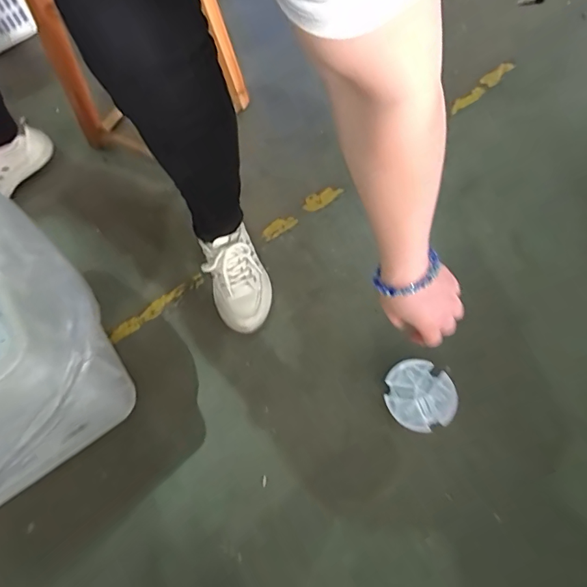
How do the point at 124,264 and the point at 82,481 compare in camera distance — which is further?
the point at 124,264

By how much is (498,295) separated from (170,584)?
0.683 metres

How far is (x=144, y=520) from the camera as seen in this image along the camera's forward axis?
2.149ft

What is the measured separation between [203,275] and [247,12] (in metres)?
0.639

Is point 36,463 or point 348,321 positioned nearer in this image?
point 36,463

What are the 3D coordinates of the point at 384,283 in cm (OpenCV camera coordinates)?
(9.5, -1.0, 46.4)

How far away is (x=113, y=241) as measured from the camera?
2.851ft

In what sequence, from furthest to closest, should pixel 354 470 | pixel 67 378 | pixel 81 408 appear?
pixel 354 470
pixel 81 408
pixel 67 378

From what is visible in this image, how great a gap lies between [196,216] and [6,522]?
1.737 ft

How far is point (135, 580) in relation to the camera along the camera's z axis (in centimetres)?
62.2

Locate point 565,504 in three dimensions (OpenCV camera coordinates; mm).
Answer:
(390, 303, 640)

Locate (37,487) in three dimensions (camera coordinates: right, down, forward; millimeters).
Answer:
(-374, 284, 652)

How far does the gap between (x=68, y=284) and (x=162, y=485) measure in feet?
1.092

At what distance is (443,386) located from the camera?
2.279 ft

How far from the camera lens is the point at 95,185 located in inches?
36.14

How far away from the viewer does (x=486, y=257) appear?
808 millimetres

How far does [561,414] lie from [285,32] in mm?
939

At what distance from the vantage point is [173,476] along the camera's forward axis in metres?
0.680

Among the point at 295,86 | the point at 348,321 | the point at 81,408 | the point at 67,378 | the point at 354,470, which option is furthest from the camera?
the point at 295,86

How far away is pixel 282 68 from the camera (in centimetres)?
102.7

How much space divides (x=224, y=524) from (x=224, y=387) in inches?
7.96

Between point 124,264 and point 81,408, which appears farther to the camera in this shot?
point 124,264

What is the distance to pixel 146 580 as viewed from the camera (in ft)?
2.048
